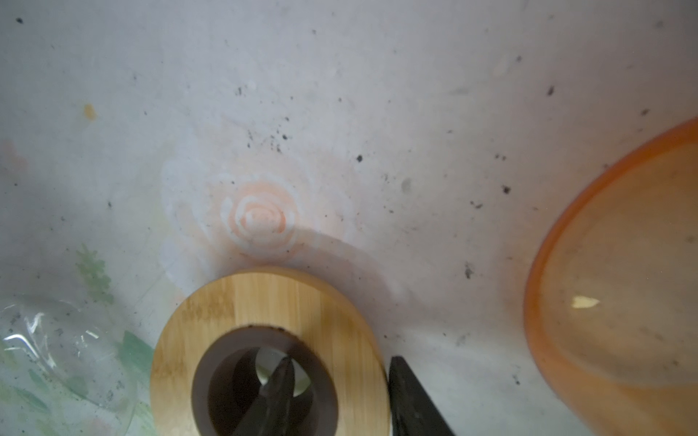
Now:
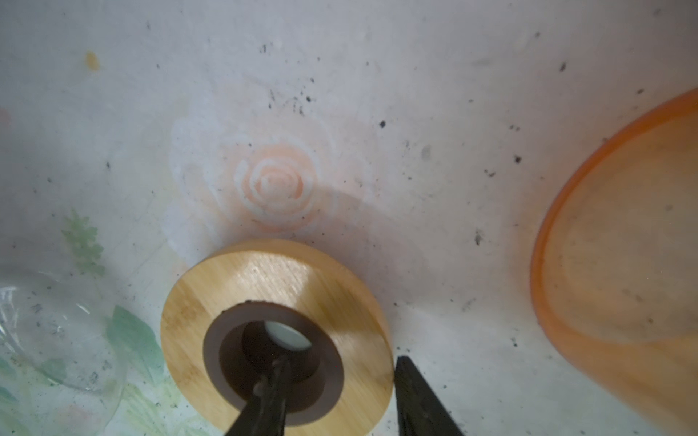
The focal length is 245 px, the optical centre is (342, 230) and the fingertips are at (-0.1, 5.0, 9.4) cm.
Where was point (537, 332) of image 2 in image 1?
[541, 371]
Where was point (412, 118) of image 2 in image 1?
[389, 152]
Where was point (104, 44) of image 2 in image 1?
[98, 96]
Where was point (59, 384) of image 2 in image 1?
[82, 399]
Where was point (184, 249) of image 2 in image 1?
[180, 280]
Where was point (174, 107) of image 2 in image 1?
[162, 150]
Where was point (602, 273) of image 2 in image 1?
[612, 310]
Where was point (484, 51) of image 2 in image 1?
[461, 79]
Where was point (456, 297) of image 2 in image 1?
[449, 331]
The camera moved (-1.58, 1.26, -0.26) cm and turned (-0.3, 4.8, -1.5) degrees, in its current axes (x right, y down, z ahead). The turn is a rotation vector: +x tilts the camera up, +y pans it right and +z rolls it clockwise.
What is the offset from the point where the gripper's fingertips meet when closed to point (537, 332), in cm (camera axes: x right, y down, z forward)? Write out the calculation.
In image 1: (541, 371)
Lens distortion: small
Corrected for the turn = (541, 371) rotated by (0.3, -4.8, 1.5) degrees = (505, 365)
Shift in y = 365 − 332 = 33 px
Pixels from centre = 365 − 230 = 135 px
Depth = (focal length × move down − pixels from centre × move ahead) / shift = (245 × 1.26 − 135 × (-0.26)) / 33 = (308.7 − (-35.1)) / 33 = 343.8 / 33 = 10.4 cm
Right of the camera ≈ 8.3 cm
Down from the camera ≈ 4.1 cm
Offset = (right, down, depth) − fingertips = (8.3, 4.1, 10.4) − (-0.1, 5.0, 9.4) = (8.4, -0.9, 1.0) cm
Between the fingers? no
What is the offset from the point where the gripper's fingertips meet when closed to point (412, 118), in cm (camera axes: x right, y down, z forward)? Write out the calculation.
In image 1: (389, 152)
Lens distortion: small
Corrected for the turn = (389, 152) rotated by (0.3, -4.8, 1.5) degrees = (370, 153)
Shift in x = 370 − 412 = -42 px
Pixels from centre = 370 − 342 = 28 px
Depth = (focal length × move right − pixels from centre × move ahead) / shift = (245 × (-1.58) − 28 × (-0.26)) / (-42) = (-387.1 − (-7.28)) / (-42) = -379.82 / (-42) = 9.0 cm
Right of the camera ≈ 2.6 cm
Down from the camera ≈ -3.9 cm
Offset = (right, down, depth) − fingertips = (2.6, -3.9, 9.0) − (-0.1, 5.0, 9.4) = (2.7, -8.9, -0.4) cm
Between the fingers? no
